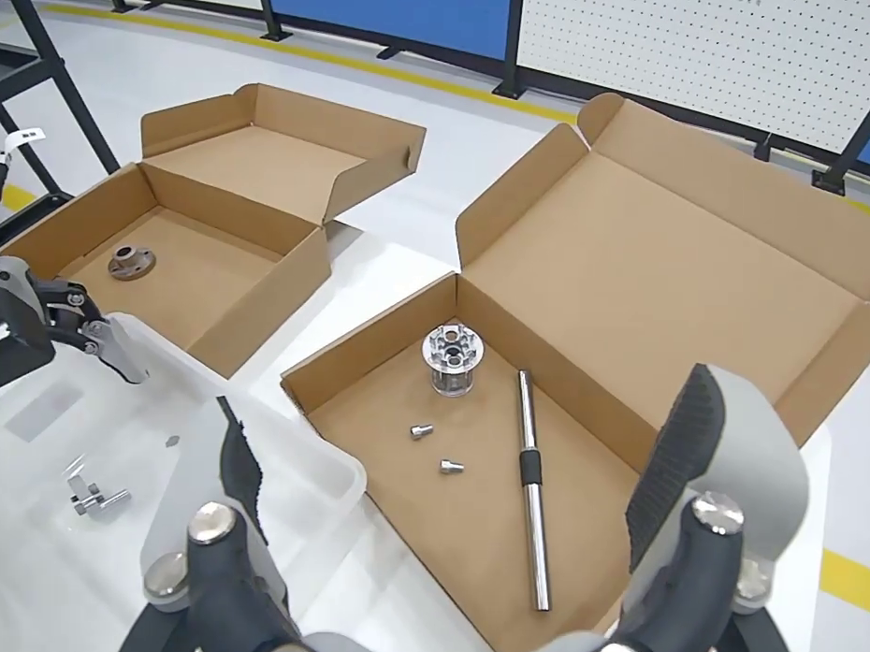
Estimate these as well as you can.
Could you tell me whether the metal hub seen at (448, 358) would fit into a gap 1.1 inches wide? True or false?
false
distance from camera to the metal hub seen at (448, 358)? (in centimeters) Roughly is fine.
roughly 42 centimeters
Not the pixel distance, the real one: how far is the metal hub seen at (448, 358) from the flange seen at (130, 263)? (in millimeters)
roughly 430 millimeters
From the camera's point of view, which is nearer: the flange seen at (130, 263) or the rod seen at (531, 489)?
the rod
